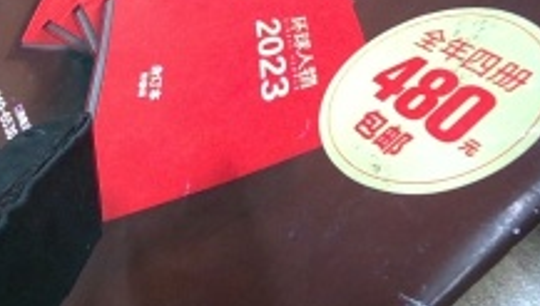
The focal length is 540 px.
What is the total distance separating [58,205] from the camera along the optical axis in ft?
0.26

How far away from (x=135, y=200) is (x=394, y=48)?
0.06 meters

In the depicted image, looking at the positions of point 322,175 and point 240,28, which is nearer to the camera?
point 322,175

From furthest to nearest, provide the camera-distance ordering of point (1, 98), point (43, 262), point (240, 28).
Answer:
point (1, 98) → point (240, 28) → point (43, 262)

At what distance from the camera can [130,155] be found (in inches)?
4.37

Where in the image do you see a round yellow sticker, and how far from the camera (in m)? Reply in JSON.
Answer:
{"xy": [441, 98], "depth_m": 0.089}

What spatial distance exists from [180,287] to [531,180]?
57mm

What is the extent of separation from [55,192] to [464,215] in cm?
5.8

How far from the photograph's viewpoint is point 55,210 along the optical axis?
7.8 centimetres

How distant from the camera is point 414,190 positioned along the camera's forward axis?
0.274 feet

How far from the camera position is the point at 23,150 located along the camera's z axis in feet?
0.26

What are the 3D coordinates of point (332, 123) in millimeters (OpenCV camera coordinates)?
(11, -5, 96)

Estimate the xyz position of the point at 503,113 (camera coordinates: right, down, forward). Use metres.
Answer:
(0.036, -0.006, 0.083)

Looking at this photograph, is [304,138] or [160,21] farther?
[160,21]

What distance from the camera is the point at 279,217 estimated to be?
9.1cm

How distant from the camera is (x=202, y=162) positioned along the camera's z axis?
0.10m

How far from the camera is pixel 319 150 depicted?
0.09m

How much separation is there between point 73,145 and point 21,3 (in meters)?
0.11
